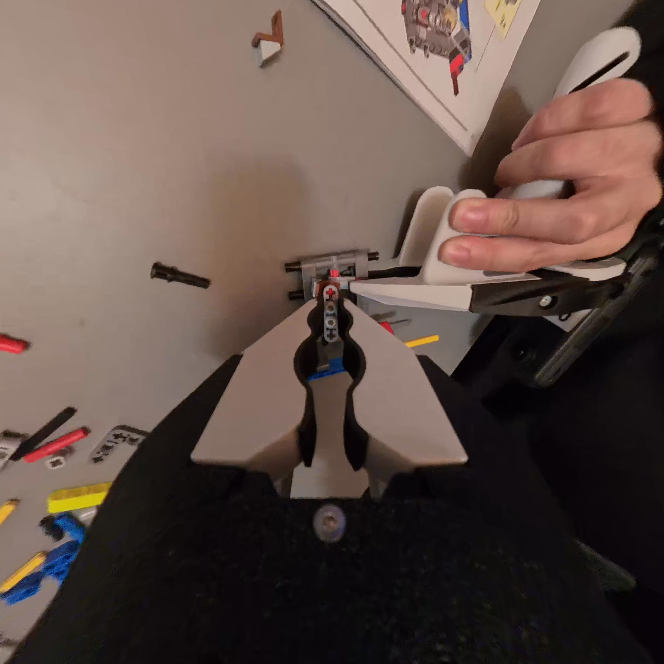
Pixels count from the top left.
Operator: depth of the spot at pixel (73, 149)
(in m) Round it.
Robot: about 0.10 m
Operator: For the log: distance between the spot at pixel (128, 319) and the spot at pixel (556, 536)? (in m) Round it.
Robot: about 0.16 m
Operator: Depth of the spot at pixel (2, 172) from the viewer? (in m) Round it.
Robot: about 0.10 m
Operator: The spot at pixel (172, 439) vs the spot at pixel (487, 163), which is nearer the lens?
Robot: the spot at pixel (172, 439)
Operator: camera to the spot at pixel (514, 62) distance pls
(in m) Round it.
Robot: about 0.18 m
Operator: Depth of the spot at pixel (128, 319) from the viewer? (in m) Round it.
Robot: about 0.13 m
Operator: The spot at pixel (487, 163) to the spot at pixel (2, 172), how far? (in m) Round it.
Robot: about 0.26 m
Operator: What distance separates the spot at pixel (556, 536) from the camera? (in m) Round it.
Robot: about 0.05 m
